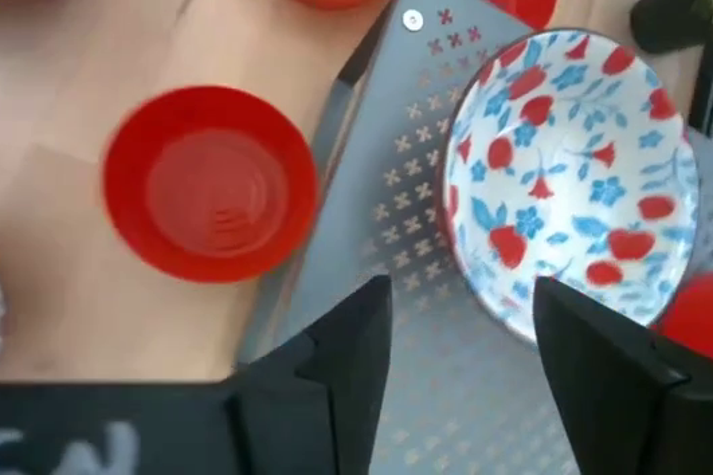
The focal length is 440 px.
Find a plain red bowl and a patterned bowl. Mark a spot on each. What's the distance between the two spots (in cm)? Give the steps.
Plain red bowl: pixel (212, 191), depth ~ 29.8 cm
Patterned bowl: pixel (571, 175), depth ~ 20.9 cm
Difference in the image plane ~ 21.5 cm
Depth difference = 29.8 - 20.9 = 8.9 cm
Total distance = sqrt(difference in the image plane**2 + depth difference**2) = sqrt(21.5**2 + 8.9**2) = 23.3 cm
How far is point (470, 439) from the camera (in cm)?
22.0
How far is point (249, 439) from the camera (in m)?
0.037
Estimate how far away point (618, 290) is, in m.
0.184
